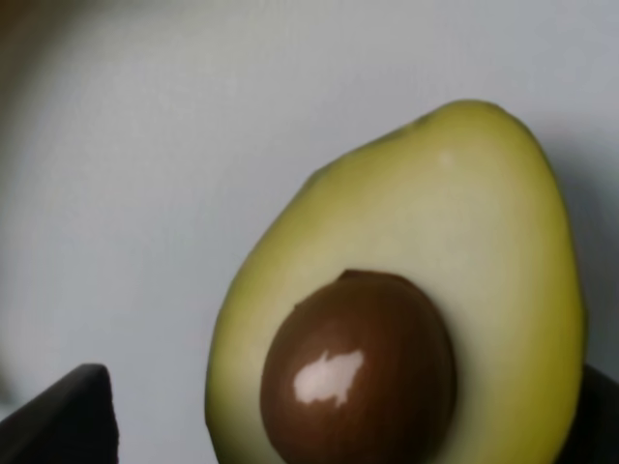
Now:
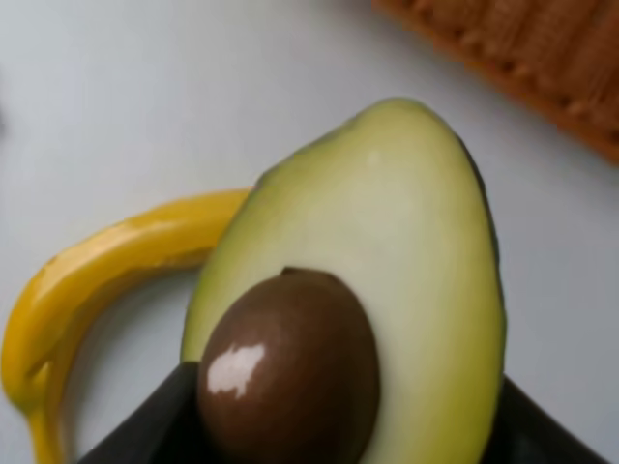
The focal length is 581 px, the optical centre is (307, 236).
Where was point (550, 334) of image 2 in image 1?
out of view
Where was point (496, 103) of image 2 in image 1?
out of view
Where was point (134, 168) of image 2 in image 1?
out of view
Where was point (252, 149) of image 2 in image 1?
out of view
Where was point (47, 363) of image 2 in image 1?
out of view
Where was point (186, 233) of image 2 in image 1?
out of view
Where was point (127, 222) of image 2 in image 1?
out of view
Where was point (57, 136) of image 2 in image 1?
out of view
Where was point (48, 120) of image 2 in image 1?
out of view
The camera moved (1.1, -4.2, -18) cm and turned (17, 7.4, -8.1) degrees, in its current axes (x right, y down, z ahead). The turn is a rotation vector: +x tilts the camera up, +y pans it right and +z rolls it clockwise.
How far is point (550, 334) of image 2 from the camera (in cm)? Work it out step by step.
Match in image 1: out of view, so can't triangulate
Depth by eye ≈ 30.2 cm
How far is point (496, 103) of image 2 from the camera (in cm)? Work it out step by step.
Match in image 1: out of view, so can't triangulate
Depth by eye ≈ 30.8 cm
